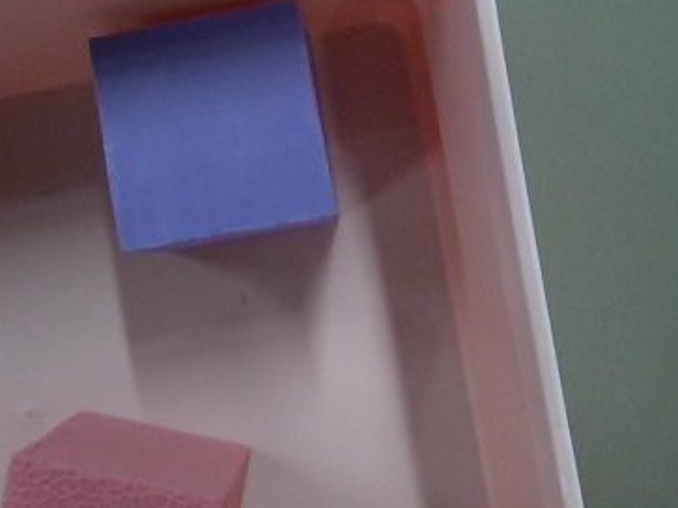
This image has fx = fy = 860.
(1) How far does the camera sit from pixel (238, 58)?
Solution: 24 cm.
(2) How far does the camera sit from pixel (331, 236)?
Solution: 30 cm.
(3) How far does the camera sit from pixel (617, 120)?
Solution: 30 cm.
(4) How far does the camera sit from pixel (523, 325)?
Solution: 21 cm.
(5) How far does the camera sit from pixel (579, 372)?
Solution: 30 cm.
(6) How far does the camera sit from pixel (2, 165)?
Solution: 30 cm.
